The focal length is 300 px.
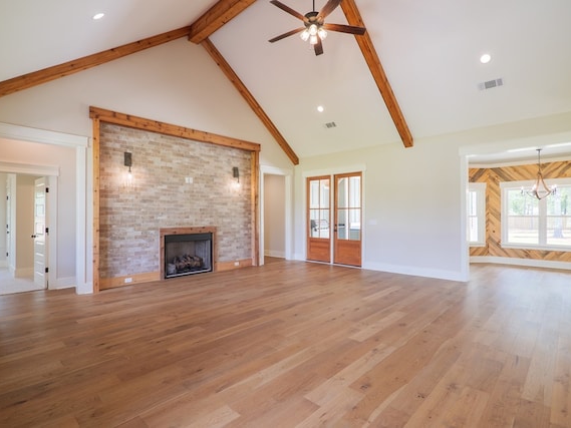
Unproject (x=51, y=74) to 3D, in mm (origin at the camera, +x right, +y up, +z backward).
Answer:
(-3429, 2051, -4561)

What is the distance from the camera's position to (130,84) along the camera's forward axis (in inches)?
218

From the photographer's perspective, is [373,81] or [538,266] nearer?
[373,81]

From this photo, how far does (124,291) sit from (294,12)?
4922 mm

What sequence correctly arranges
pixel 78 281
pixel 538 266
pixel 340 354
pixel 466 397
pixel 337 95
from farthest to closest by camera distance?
pixel 538 266
pixel 337 95
pixel 78 281
pixel 340 354
pixel 466 397

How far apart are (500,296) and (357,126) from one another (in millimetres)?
4247

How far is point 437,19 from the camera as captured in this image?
4266 mm

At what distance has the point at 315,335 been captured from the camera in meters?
3.17

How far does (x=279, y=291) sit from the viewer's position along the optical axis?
5.03 metres

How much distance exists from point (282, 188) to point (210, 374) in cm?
710

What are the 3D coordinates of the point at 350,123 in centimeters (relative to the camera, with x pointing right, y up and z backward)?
(147, 203, -674)

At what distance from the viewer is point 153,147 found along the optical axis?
599 centimetres

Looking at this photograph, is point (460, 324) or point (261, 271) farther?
point (261, 271)

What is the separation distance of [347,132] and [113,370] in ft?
20.5

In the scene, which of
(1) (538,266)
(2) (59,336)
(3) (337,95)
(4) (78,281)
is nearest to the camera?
(2) (59,336)

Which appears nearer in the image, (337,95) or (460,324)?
(460,324)

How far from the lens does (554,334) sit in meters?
3.15

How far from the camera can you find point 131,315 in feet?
12.8

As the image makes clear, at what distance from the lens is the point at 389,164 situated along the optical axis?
6.80 m

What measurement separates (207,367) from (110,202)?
411 centimetres

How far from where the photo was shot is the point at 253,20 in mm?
5506

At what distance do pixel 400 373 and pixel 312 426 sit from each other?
972 mm

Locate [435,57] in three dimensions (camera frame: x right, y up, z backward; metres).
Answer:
(2.39, 2.50, -4.75)
